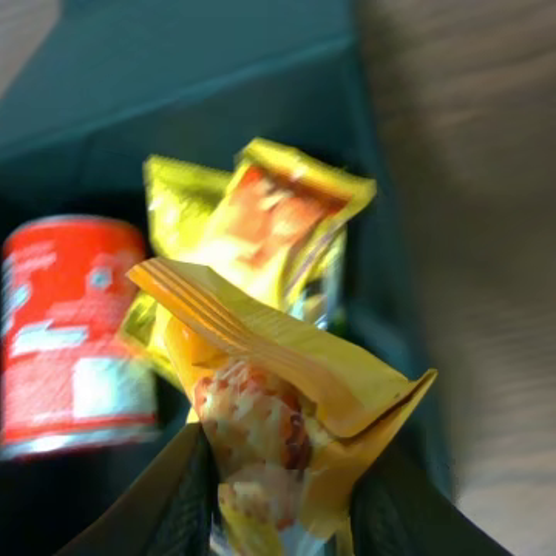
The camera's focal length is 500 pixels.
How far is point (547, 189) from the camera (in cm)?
23.4
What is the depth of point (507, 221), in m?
0.236
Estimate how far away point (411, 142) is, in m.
0.259
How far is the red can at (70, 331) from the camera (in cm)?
22.1
